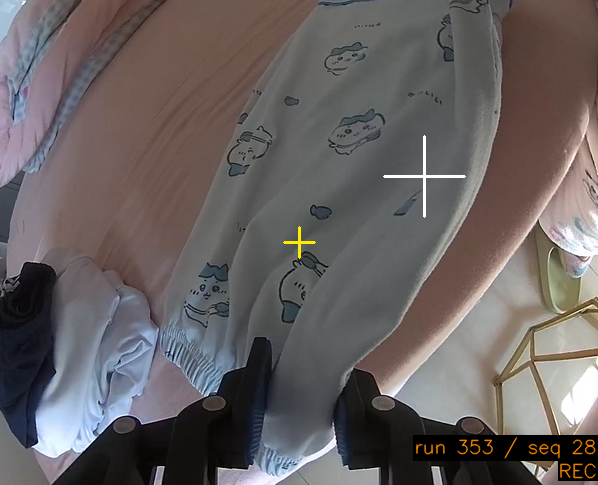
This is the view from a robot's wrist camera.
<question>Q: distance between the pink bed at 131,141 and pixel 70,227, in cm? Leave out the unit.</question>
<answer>17.0</answer>
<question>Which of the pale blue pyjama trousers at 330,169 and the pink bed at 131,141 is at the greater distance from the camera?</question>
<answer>pink bed</answer>
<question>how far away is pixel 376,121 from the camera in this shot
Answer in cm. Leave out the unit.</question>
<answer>11.6</answer>
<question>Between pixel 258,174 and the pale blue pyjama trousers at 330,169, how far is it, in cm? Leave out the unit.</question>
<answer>4.2</answer>
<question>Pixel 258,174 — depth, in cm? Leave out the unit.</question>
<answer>14.7</answer>
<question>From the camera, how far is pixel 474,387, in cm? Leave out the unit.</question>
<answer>56.5</answer>
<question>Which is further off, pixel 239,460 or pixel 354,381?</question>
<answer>pixel 354,381</answer>
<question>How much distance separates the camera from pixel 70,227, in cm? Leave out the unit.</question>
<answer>32.5</answer>
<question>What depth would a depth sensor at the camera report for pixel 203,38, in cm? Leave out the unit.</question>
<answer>26.2</answer>
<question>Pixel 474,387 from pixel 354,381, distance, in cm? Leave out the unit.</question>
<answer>69.3</answer>
